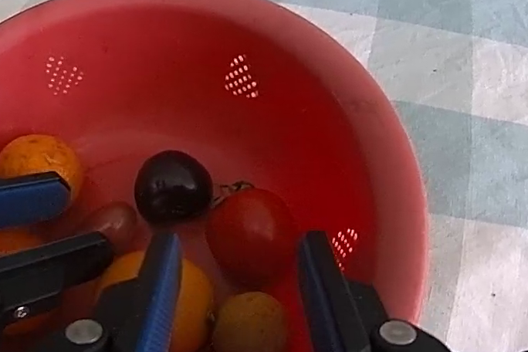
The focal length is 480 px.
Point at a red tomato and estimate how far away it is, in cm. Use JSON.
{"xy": [250, 228], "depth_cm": 15.3}
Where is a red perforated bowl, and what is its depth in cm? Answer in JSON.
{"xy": [130, 71], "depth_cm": 19.8}
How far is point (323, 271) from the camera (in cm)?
10.0
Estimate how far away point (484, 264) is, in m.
0.16
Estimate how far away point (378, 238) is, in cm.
12.1
